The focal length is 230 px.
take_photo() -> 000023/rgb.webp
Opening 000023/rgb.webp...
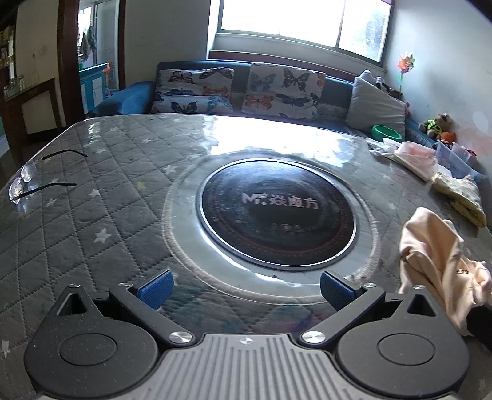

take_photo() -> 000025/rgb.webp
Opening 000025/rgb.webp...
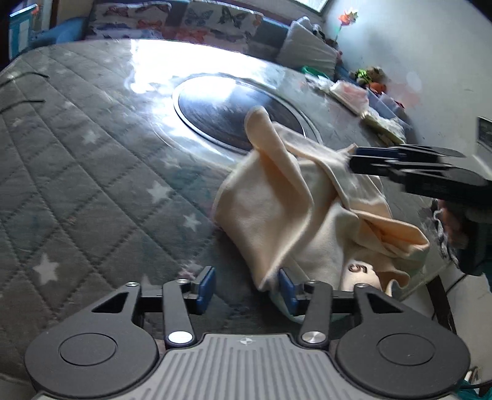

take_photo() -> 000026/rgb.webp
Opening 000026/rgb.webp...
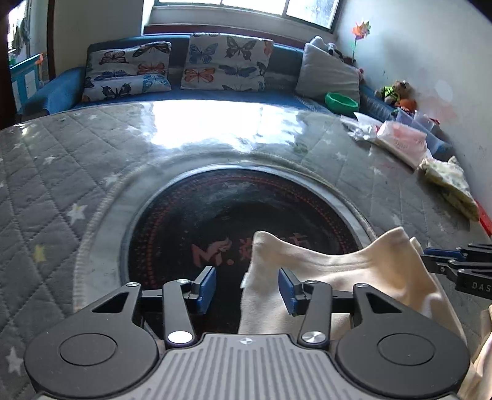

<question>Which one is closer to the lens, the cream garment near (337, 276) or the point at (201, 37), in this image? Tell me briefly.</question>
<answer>It looks like the cream garment near (337, 276) is nearer.</answer>
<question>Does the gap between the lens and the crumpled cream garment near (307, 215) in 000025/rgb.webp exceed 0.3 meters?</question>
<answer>No.</answer>
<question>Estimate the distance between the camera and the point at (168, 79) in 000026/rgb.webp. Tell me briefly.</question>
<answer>Roughly 1.281 meters.</answer>
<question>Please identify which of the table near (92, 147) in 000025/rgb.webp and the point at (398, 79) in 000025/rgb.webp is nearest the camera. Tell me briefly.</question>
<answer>The table near (92, 147) in 000025/rgb.webp is closer to the camera.</answer>
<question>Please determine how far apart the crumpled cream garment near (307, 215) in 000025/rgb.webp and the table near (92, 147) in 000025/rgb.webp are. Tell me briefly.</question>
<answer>It comes to 0.232 meters.</answer>
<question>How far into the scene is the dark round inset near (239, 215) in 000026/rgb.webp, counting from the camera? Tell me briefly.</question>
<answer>It's roughly 0.221 meters from the lens.</answer>
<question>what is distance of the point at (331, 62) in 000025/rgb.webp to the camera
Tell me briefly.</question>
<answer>Estimated at 1.666 meters.</answer>
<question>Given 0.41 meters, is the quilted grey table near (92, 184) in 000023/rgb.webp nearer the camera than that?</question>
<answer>Yes.</answer>
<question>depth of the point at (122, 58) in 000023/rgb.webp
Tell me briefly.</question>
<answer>Its depth is about 1.432 meters.</answer>
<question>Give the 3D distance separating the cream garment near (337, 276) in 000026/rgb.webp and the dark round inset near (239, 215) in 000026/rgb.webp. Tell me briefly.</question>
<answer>The distance is about 0.108 meters.</answer>
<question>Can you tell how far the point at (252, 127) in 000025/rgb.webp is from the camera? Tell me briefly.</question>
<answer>Around 0.204 meters.</answer>
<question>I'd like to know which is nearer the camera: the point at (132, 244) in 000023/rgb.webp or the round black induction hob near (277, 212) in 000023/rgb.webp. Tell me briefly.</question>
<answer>The point at (132, 244) in 000023/rgb.webp is in front.</answer>
